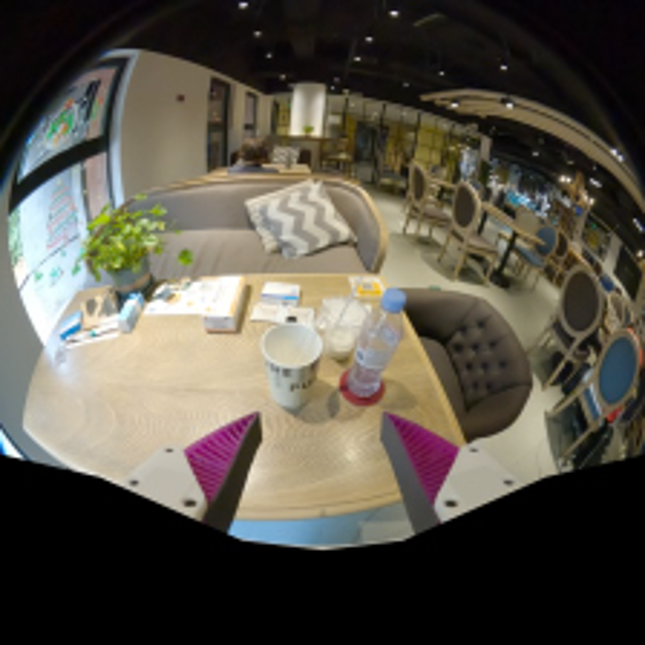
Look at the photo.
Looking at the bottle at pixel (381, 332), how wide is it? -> about 2.0 inches
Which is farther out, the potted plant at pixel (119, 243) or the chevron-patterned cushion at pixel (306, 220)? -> the chevron-patterned cushion
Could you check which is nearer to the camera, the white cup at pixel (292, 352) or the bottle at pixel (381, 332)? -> the bottle
